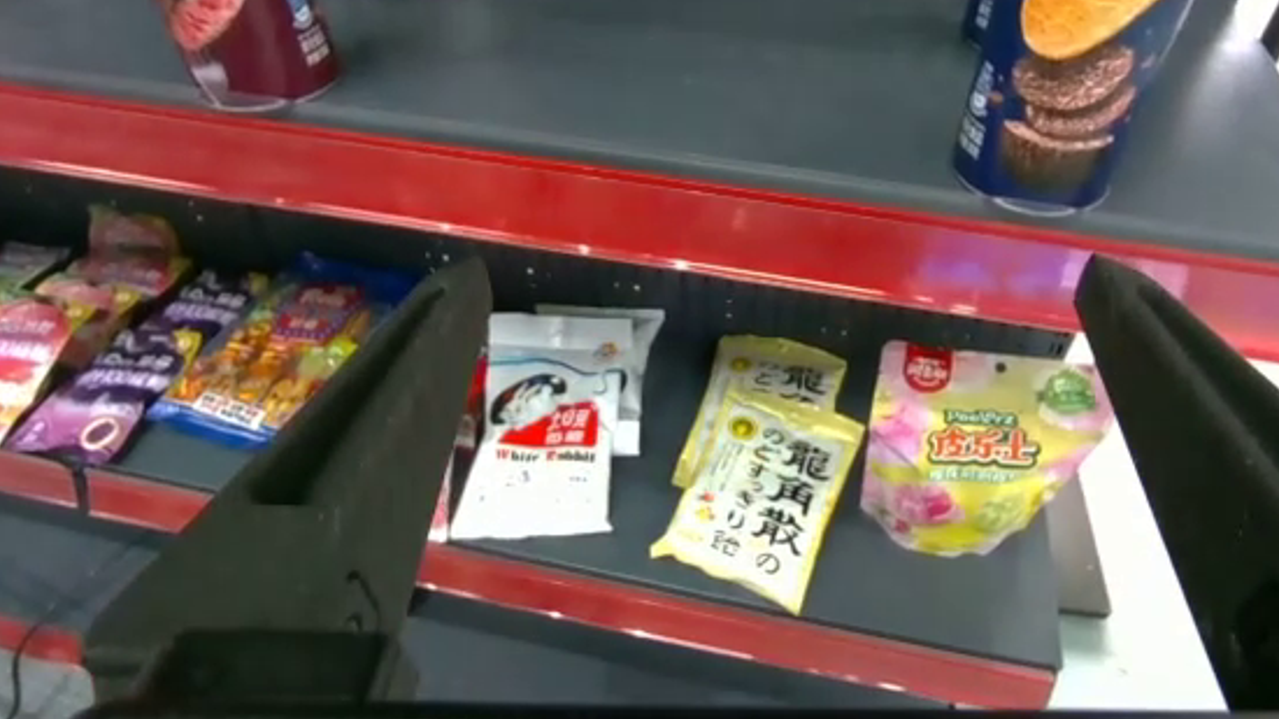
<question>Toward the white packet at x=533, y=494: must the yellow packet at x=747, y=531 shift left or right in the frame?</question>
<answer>left</answer>
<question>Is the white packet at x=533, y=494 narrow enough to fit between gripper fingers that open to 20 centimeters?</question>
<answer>Yep.</answer>
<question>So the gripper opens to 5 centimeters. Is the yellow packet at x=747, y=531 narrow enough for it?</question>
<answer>Nope.</answer>
